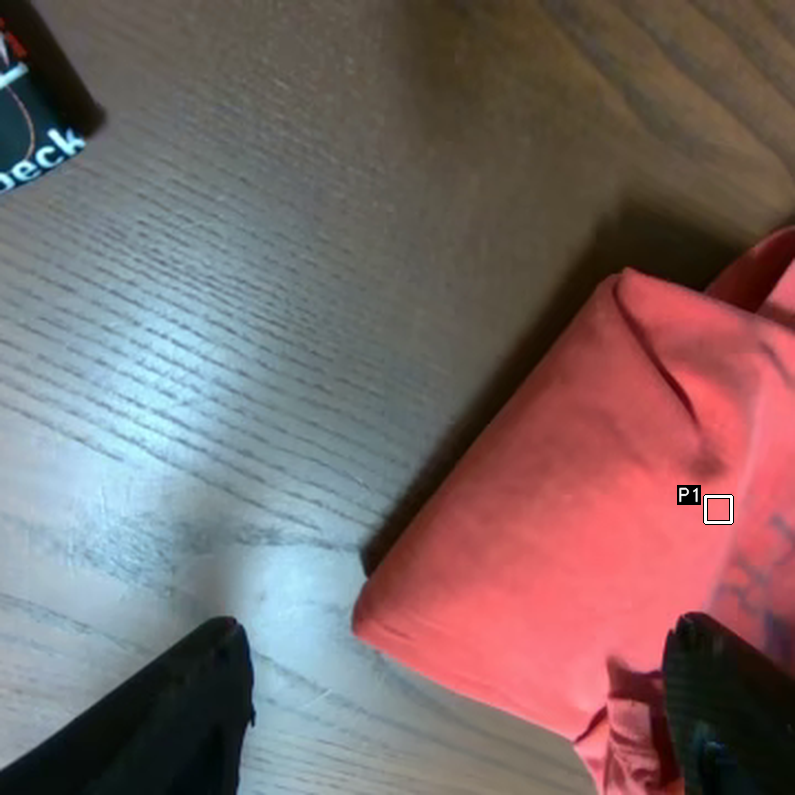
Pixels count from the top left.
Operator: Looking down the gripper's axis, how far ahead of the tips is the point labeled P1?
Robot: 4.8 in
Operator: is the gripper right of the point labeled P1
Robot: no
